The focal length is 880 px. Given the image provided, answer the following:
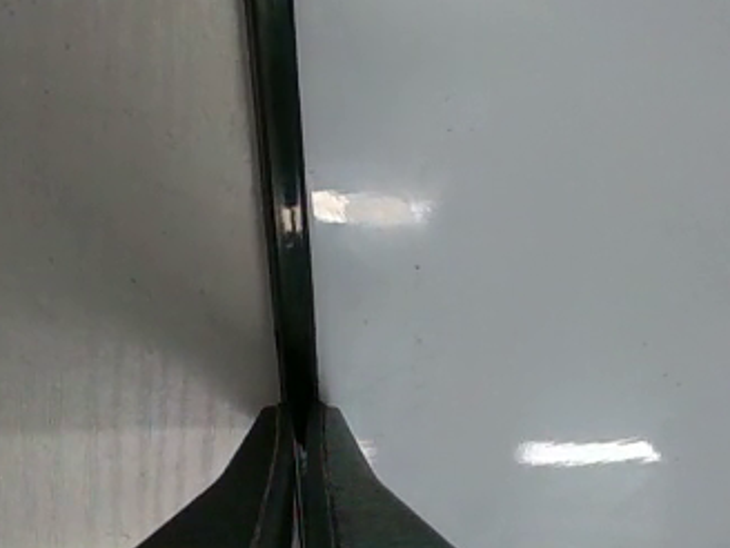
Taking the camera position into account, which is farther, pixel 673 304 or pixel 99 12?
pixel 673 304

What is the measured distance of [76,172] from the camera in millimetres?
121

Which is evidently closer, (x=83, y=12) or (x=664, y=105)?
(x=83, y=12)

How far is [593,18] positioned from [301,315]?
63 mm

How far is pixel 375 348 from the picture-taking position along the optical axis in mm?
151

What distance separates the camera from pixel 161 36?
0.380 ft

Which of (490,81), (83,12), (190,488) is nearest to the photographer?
(83,12)

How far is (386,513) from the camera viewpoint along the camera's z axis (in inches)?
3.73

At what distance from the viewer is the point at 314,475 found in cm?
10.8

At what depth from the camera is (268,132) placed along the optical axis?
12.6 centimetres

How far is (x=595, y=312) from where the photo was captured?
0.160 metres

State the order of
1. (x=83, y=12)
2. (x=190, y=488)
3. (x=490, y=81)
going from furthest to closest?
1. (x=190, y=488)
2. (x=490, y=81)
3. (x=83, y=12)

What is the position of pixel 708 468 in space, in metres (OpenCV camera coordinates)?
(0.075, 0.043, 0.192)

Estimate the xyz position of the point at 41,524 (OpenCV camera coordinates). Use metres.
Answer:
(-0.057, 0.044, 0.149)

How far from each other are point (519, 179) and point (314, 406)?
4.9 cm

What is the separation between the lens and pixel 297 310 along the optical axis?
0.142 metres

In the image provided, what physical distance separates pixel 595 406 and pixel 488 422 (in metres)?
0.022

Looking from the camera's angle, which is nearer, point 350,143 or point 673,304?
point 350,143

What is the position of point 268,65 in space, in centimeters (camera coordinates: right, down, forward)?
(-1.3, -2.9, 12.2)

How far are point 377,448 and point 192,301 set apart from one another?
0.049 metres

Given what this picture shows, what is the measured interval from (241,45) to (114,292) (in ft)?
0.137

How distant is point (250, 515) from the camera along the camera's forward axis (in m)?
0.094
